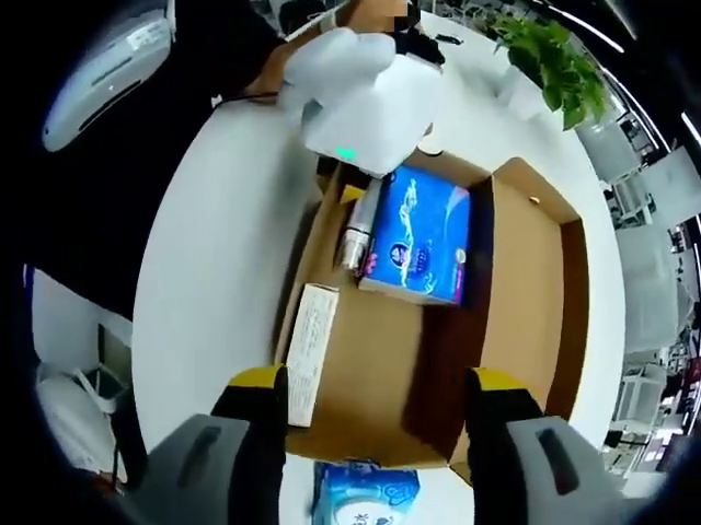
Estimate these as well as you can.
### Work out how far the spot at pixel (228, 235) is from the camera's viewpoint.
A: 3.2 inches
B: 9.3 inches
C: 15.9 inches
D: 5.4 inches
B

### distance from camera to the open brown cardboard shoe box at (378, 421)?
A: 35.7 inches
B: 4.2 inches
C: 8.5 inches
D: 17.4 inches
C

### Need depth of the spot at pixel (333, 419) from the camera.
A: 17.1 inches
B: 8.2 inches
B

